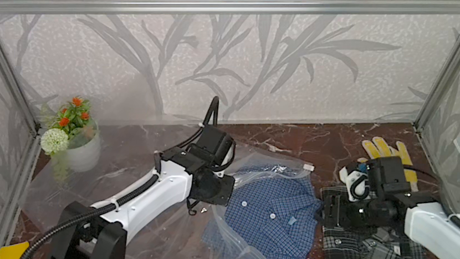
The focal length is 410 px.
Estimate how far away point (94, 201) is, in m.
1.054
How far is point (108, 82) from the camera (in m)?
1.159
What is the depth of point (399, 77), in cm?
115.4
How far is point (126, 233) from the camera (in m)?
0.517
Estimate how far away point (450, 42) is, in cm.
106.5
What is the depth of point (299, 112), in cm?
125.2
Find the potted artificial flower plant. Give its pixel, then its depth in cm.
(73, 143), 100.7 cm
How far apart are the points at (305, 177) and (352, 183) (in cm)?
19.3
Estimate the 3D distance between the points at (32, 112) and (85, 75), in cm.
20.5
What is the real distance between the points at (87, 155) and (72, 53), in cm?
27.7
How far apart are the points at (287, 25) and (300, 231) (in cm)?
51.3
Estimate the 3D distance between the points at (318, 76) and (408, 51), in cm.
23.8
